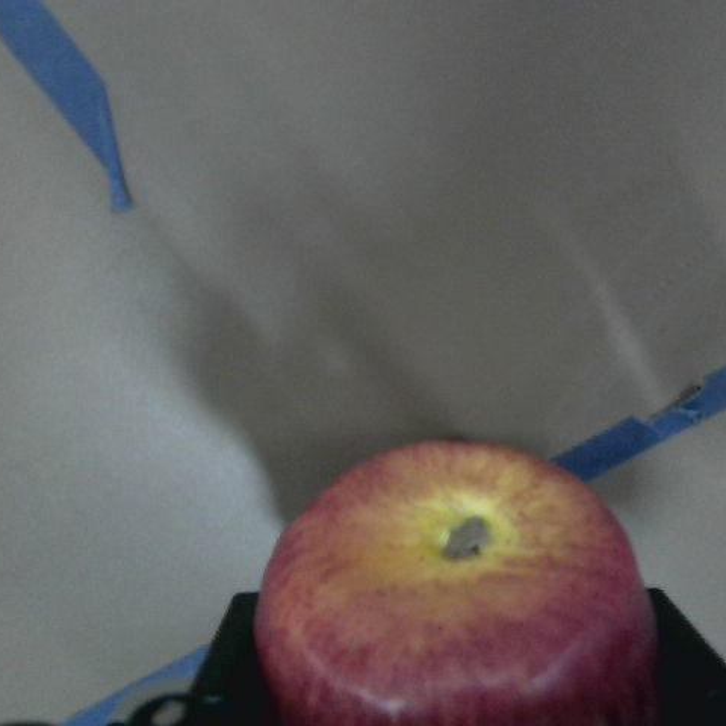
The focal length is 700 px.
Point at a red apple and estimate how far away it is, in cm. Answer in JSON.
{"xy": [456, 586], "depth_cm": 11.8}
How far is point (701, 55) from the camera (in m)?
0.121
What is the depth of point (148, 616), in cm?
17.4
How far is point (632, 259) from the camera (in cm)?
13.7
